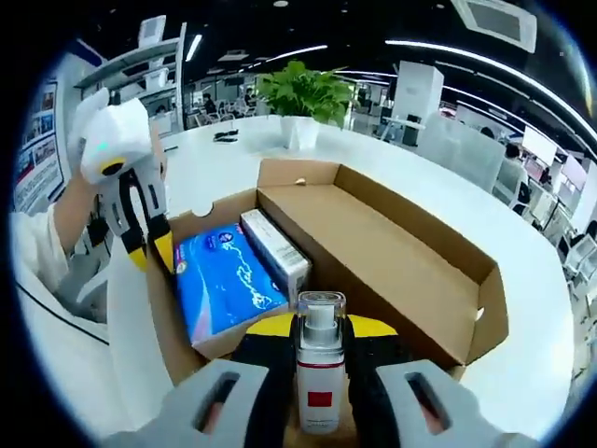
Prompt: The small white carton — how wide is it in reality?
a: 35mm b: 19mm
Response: a

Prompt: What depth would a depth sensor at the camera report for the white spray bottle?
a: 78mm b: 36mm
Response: a

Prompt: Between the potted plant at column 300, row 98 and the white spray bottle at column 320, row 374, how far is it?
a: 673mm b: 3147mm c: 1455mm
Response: a

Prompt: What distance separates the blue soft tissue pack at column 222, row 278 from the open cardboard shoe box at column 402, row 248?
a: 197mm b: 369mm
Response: a

